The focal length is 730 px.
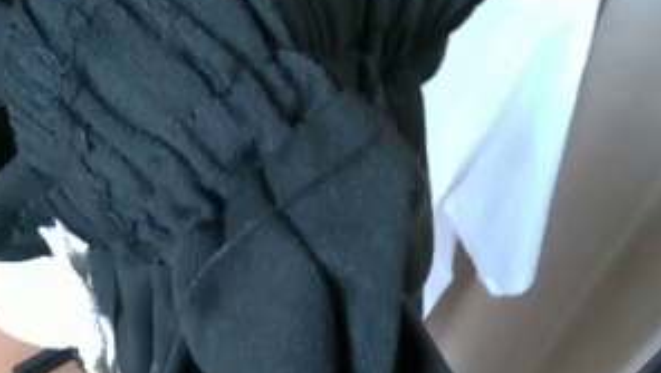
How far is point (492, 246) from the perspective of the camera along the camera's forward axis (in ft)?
2.209

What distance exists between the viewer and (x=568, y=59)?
1.876 ft

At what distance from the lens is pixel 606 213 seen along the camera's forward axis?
0.707 meters

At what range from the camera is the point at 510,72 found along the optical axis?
577 mm

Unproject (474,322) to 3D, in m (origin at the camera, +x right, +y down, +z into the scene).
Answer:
(0.165, 0.161, 0.856)

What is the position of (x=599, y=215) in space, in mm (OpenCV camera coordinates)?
(248, 30, 712)

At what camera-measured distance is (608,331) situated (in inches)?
30.68

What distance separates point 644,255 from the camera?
0.710 m

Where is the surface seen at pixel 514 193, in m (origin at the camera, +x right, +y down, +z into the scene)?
(0.153, 0.008, 0.638)

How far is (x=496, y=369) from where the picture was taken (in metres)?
0.907

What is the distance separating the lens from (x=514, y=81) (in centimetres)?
58.2

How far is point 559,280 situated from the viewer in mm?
777

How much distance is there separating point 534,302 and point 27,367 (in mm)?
949
